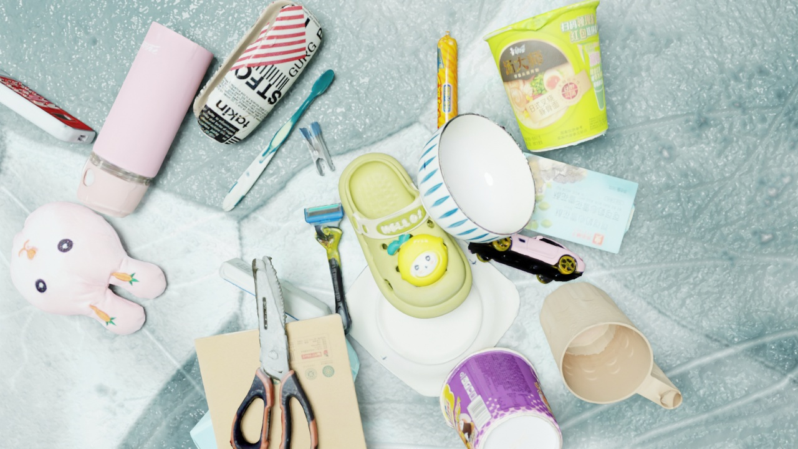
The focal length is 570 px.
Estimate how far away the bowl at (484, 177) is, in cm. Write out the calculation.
Endpoints: (474, 113), (474, 242)
Physical size ≈ 11.8 cm
Apparent size = 242 - 113 = 129 px
Depth = focal length · physical size / apparent size = 570 · 11.8 / 129 = 52.1 cm
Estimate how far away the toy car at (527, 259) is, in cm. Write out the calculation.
Endpoints: (470, 242), (574, 279)
Physical size ≈ 11.3 cm
Apparent size = √((574 - 470)² + (279 - 242)²) = 110 px
Depth = focal length · physical size / apparent size = 570 · 11.3 / 110 = 58.6 cm
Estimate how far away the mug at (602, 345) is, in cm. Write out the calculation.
Endpoints: (583, 282), (663, 407)
Physical size ≈ 14.8 cm
Apparent size = √((663 - 583)² + (407 - 282)²) = 148 px
Depth = focal length · physical size / apparent size = 570 · 14.8 / 148 = 57.0 cm
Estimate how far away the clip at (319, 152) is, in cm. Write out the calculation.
Endpoints: (311, 123), (332, 171)
Physical size ≈ 5.6 cm
Apparent size = √((332 - 311)² + (171 - 123)²) = 52 px
Depth = focal length · physical size / apparent size = 570 · 5.6 / 52 = 61.4 cm
